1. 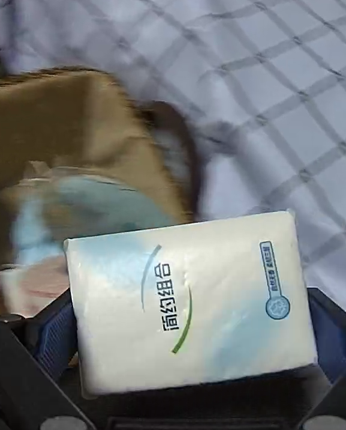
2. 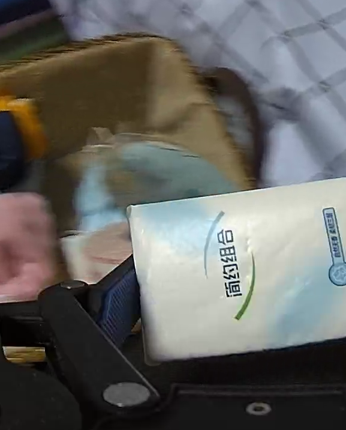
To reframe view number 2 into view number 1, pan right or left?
right
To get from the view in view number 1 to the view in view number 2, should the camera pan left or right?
left
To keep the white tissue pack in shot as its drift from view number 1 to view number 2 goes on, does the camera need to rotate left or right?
right
